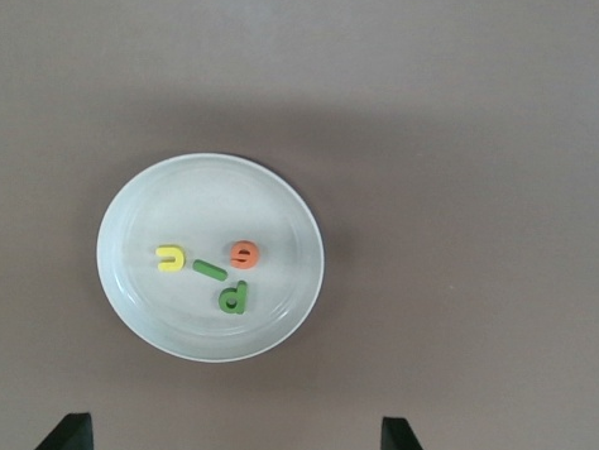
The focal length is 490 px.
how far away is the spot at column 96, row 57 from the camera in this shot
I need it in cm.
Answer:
approximately 39.2 centimetres
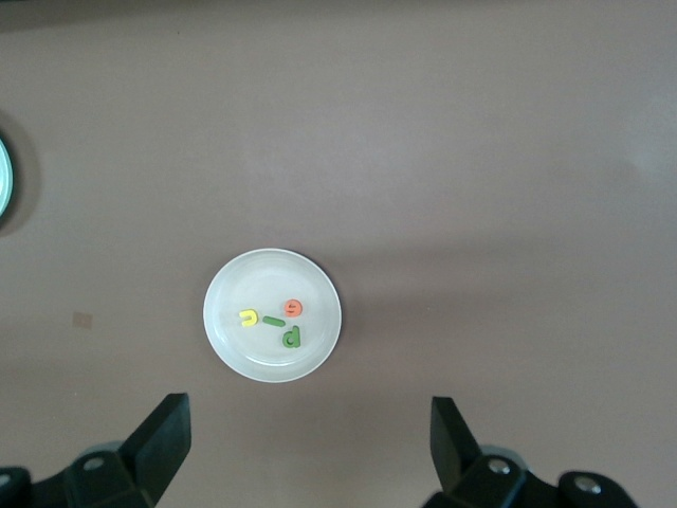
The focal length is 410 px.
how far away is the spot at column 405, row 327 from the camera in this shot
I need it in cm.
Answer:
approximately 60.7 centimetres
